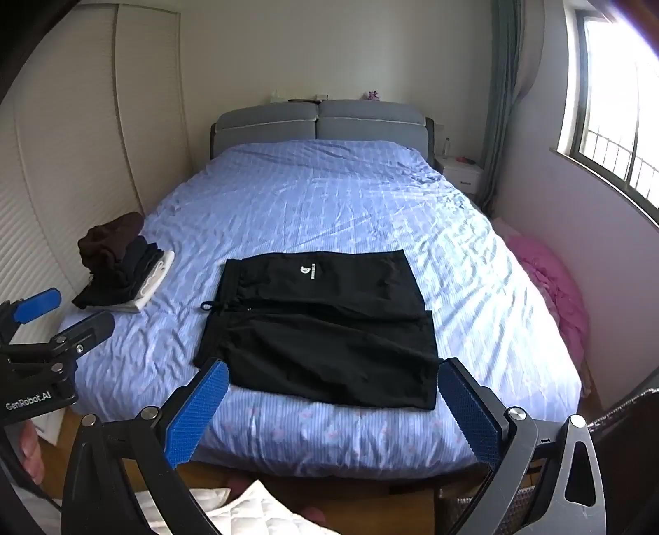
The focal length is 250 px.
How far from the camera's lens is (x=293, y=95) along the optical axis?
71.19 inches

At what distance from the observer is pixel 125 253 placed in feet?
1.87

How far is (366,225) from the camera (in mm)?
891

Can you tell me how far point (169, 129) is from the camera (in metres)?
1.71

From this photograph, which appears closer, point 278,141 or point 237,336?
point 237,336

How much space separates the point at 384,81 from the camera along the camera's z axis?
5.533 feet

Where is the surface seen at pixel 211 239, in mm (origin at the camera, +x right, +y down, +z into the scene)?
(-440, -151, 852)

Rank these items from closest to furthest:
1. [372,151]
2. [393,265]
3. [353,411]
[353,411], [393,265], [372,151]

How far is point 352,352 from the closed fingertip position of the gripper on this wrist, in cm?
41.3

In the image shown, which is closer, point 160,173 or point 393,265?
point 393,265

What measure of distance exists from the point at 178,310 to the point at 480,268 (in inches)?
35.88

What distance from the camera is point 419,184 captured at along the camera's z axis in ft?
4.04

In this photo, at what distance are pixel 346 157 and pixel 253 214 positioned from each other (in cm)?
83.1

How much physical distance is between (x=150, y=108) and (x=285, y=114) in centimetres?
122.3

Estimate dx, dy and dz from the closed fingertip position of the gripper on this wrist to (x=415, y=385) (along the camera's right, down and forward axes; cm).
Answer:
(16.4, 17.2, 32.7)

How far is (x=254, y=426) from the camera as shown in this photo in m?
0.43

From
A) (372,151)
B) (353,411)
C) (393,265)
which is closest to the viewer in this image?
(353,411)

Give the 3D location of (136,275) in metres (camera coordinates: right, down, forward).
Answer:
(-0.607, -0.016, 0.622)

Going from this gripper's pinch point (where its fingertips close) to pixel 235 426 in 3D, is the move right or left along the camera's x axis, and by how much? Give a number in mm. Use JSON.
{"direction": "left", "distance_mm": 200}

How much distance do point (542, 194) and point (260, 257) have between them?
6.027 ft

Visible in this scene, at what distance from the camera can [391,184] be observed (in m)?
1.20

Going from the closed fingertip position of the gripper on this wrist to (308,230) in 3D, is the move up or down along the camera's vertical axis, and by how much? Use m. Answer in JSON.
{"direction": "up", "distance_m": 0.209}

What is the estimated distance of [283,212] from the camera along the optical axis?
964 mm

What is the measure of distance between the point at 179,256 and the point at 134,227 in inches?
8.23

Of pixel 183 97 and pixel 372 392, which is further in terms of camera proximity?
pixel 183 97

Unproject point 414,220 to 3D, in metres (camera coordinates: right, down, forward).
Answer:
(0.316, -0.231, 0.925)

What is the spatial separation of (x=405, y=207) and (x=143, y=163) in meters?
2.05
